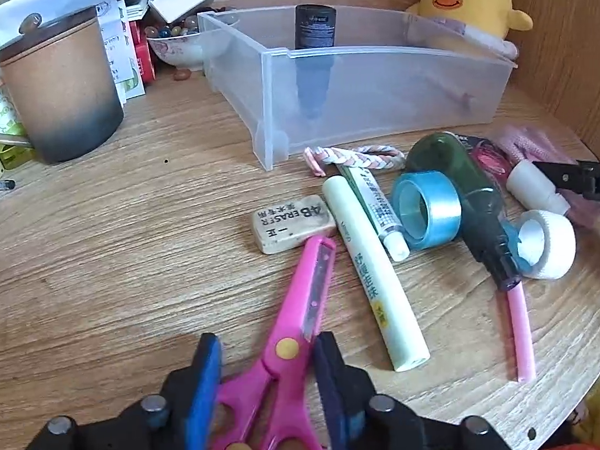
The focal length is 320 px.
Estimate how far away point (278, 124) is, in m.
0.176
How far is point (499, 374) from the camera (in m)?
0.116
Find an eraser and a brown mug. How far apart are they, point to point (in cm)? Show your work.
Eraser: pixel (284, 227), depth: about 15.8 cm
Brown mug: pixel (57, 77), depth: about 16.3 cm
Gap across the image: about 19.2 cm
Depth gap = 16.3 - 15.8 = 0.5 cm
Distance = sqrt(gap across the image^2 + depth gap^2) = sqrt(19.2^2 + 0.5^2) = 19.2 cm
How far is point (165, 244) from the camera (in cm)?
16.6
